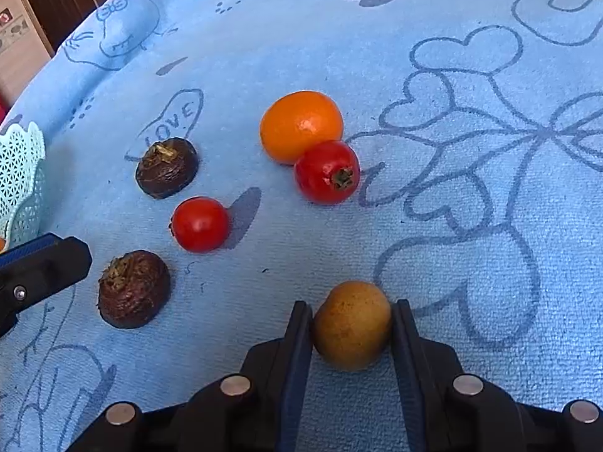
Suppose a person claims the orange located at (300, 121) is farther from the lens than the brown fruit located at (353, 319). Is that person right or wrong?
Right

Reading the image line by line, starting at the top like a page of text, which of the orange located at (300, 121) or the brown fruit located at (353, 319) comes earlier?
The orange

